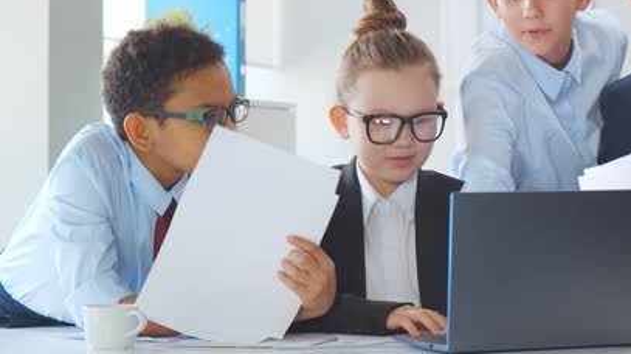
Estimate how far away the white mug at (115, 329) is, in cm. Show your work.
Opposite edges: (83, 324), (147, 324)
Actual size ≈ 8.8 cm
Apparent size = 147 − 83 = 64 px
Focal length ≈ 1260 px
Distance from the camera = focal length × actual size ÷ apparent size = 1260 × 8.8 ÷ 64 = 173.2 cm
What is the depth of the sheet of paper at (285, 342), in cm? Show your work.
Opposite edges: (138, 341), (399, 341)
Actual size ≈ 38.1 cm
Apparent size = 399 − 138 = 261 px
Distance from the camera = focal length × actual size ÷ apparent size = 1260 × 38.1 ÷ 261 = 183.9 cm
